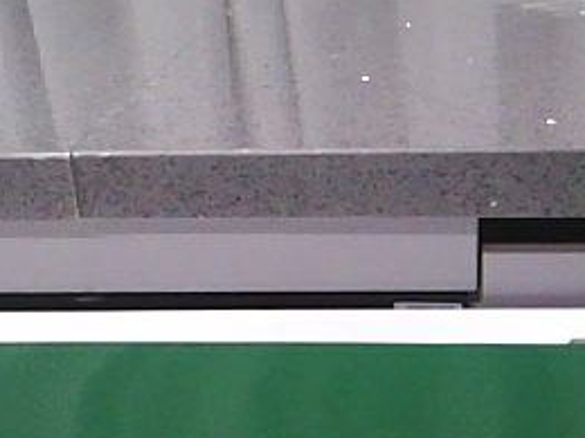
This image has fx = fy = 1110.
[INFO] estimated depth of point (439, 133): 23.9 inches.
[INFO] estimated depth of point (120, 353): 17.3 inches.
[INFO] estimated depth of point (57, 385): 16.5 inches.
